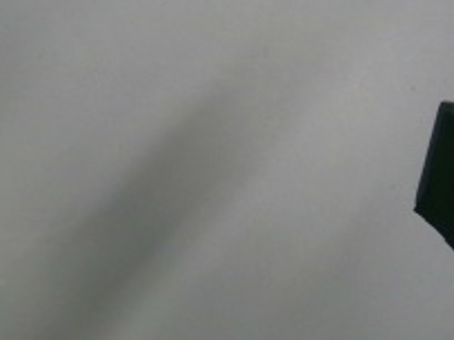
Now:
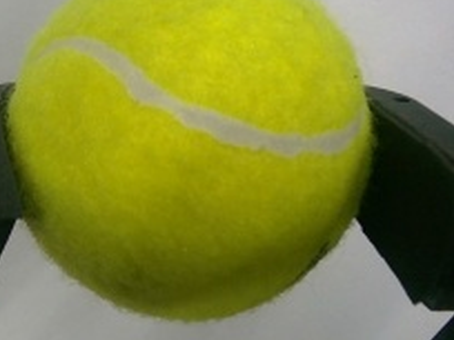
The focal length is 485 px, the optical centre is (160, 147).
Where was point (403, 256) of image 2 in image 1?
on the gripper
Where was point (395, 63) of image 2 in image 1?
out of view
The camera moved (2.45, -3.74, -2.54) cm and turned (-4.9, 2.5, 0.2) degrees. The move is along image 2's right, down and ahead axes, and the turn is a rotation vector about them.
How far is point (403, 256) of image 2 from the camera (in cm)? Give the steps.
Same point in image 1: it moves with the camera, so can't triangulate
Depth by eye ~ 8.5 cm
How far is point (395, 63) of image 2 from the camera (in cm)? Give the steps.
Same point in image 1: out of view, so can't triangulate
Depth by eye ~ 18.8 cm
